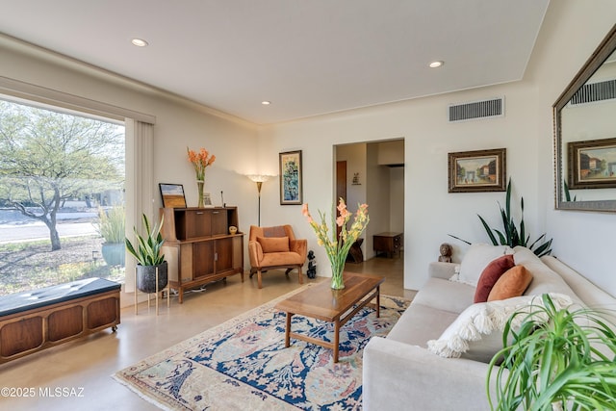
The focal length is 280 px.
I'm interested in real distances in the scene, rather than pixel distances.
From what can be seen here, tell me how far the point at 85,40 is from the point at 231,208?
259cm

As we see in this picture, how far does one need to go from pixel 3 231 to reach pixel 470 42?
4.55m

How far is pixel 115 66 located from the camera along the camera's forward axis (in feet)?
9.52

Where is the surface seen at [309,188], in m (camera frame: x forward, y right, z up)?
(4.96, 0.03, 0.30)

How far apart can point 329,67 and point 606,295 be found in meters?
2.71

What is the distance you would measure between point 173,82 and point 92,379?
9.75 feet

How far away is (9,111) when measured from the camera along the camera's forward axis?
104 inches

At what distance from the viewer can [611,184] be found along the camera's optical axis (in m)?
1.50

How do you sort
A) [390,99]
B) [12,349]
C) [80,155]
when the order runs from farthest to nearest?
1. [390,99]
2. [80,155]
3. [12,349]

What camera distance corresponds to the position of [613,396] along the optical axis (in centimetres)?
62

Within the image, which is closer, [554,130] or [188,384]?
[188,384]

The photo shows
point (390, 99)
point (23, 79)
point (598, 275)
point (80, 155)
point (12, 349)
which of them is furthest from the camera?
point (390, 99)

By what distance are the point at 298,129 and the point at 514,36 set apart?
3.27 metres

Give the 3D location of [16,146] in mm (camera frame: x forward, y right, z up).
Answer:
(2680, -2752, 555)

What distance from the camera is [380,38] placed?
2.40m

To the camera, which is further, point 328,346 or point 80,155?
point 80,155

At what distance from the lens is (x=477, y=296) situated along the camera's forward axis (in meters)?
1.95

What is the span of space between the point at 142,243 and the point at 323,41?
9.26 ft

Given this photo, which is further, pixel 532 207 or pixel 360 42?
pixel 532 207

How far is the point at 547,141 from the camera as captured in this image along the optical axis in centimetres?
285

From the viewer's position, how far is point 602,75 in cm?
151

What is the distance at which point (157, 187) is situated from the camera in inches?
148

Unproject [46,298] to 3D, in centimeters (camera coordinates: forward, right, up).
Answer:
(233, -215, -77)
